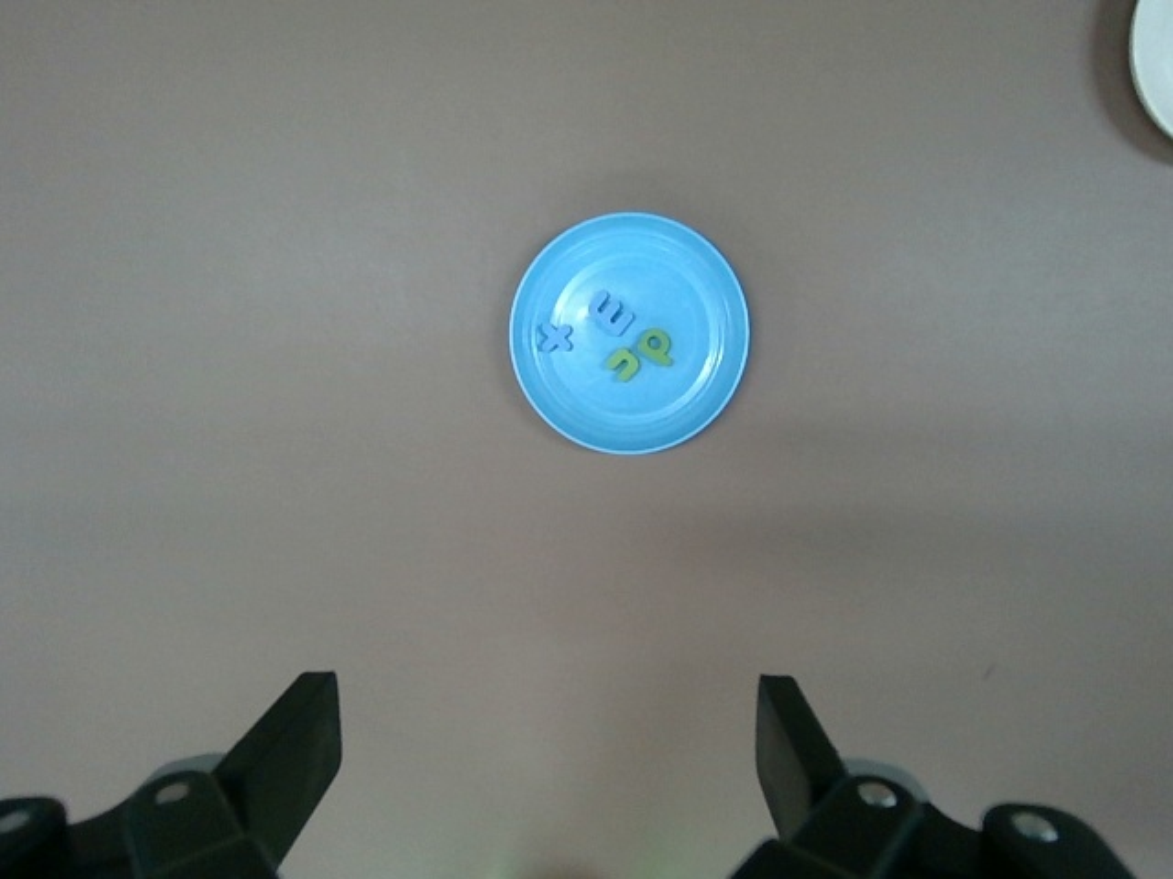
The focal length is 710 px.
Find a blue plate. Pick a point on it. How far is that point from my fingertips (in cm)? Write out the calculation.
Where the fingertips would meet: pixel (547, 715), depth: about 16.4 cm
Blue plate: pixel (629, 321), depth: about 60.6 cm
Ahead = object depth - fingertip depth = 60.6 - 16.4 = 44.2 cm
Right of the fingertips: about 4.2 cm
Down from the fingertips: about -17.0 cm
Total distance = sqrt(ahead^2 + right^2 + down^2) = sqrt(44.2^2 + 4.2^2 + (-17.0)^2) = 47.5 cm
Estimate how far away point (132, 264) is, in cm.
61.9
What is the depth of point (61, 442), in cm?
64.6
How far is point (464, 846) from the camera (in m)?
0.70
